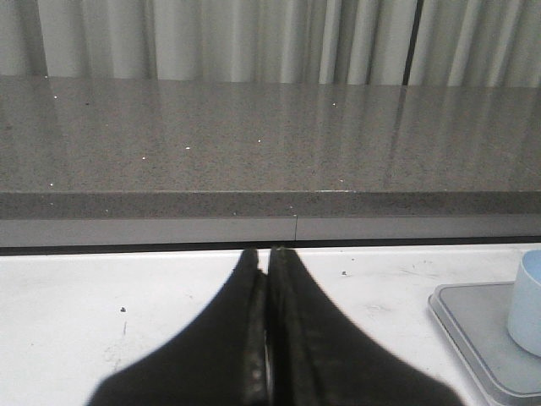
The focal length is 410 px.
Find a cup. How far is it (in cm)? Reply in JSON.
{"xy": [525, 313], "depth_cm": 38.5}
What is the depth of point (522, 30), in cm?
113.6
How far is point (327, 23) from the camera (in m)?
1.06
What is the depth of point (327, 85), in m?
1.12
